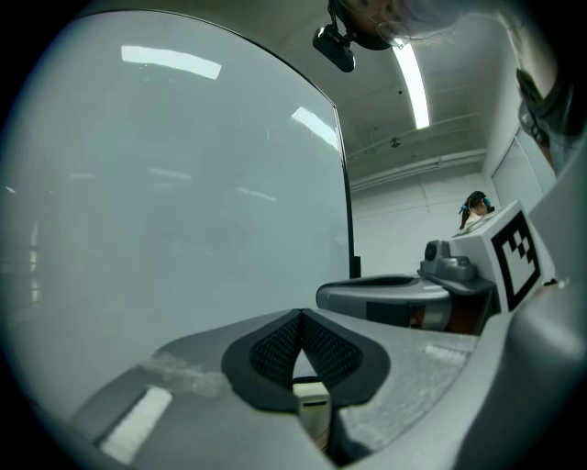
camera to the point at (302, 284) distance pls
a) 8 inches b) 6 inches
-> a
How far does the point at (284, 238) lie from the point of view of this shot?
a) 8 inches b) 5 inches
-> a
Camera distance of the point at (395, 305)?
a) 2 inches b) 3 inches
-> b
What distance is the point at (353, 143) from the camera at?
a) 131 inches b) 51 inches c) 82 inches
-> c
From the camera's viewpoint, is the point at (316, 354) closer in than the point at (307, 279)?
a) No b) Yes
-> b
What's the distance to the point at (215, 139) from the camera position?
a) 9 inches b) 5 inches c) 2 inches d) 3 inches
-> b
